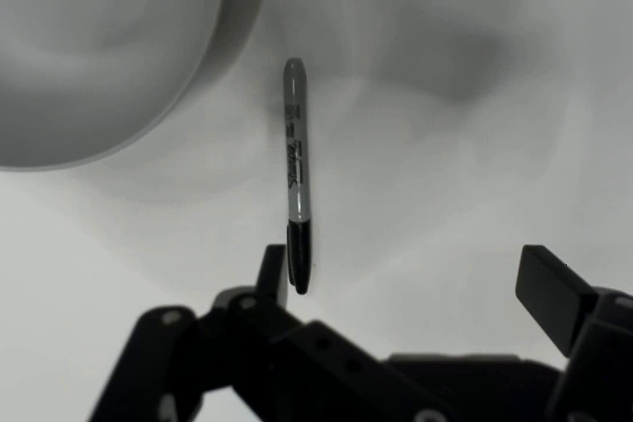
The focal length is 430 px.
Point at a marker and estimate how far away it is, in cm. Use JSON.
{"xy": [297, 170], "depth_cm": 23.8}
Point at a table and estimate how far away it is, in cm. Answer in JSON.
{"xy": [58, 305], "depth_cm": 27.8}
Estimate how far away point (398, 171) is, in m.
0.246
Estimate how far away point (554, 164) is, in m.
0.245
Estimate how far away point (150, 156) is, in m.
0.241
